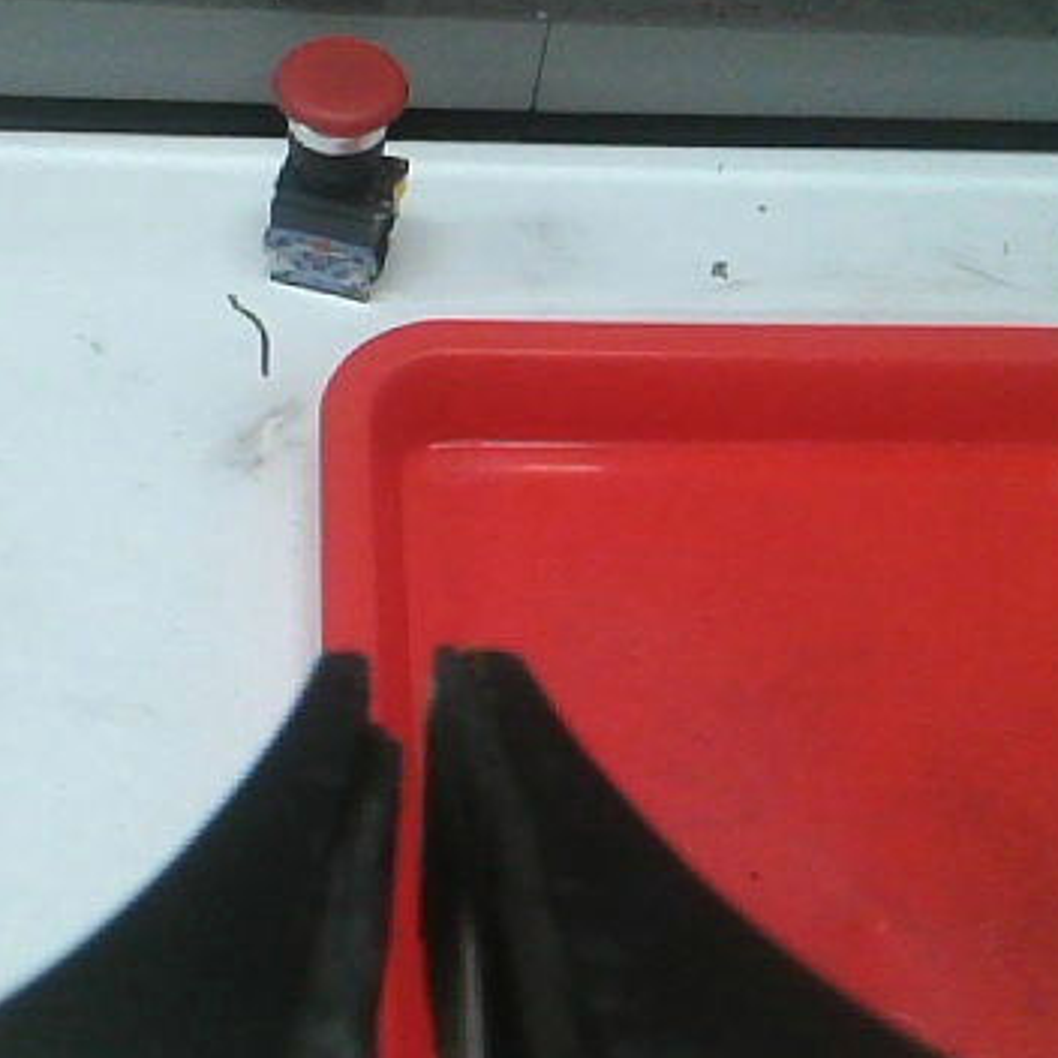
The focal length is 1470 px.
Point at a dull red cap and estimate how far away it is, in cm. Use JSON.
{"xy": [338, 82], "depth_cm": 41.6}
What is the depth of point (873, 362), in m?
0.426
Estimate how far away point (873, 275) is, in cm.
49.1
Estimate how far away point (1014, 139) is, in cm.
54.2
